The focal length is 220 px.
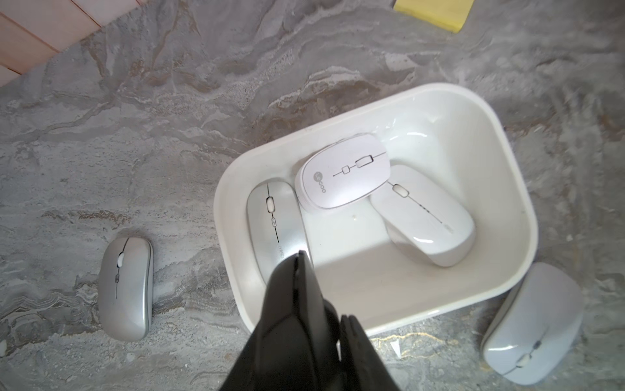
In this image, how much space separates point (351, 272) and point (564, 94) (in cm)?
28.1

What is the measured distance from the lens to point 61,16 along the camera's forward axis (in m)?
0.275

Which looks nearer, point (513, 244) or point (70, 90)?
point (513, 244)

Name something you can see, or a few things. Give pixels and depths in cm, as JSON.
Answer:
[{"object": "silver mouse", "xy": [273, 220], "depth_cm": 22.3}, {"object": "box", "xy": [223, 217], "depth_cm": 18.9}]

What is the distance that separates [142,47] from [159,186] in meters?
0.167

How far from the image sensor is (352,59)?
0.816 feet

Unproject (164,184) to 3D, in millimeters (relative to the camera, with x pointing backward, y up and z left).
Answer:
(-263, 18, 171)

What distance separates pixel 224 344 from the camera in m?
0.246

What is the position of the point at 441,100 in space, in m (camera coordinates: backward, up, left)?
(-0.184, 0.078, -0.113)

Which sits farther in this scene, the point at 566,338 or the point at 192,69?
the point at 192,69

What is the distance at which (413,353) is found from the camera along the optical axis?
0.228 metres

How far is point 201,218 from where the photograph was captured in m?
0.257

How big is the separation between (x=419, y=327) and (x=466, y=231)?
105mm

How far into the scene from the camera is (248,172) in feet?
0.669

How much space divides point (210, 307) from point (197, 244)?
0.069 meters

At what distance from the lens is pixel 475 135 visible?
18.1 cm

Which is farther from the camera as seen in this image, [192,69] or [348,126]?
[192,69]

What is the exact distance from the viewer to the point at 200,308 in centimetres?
25.1
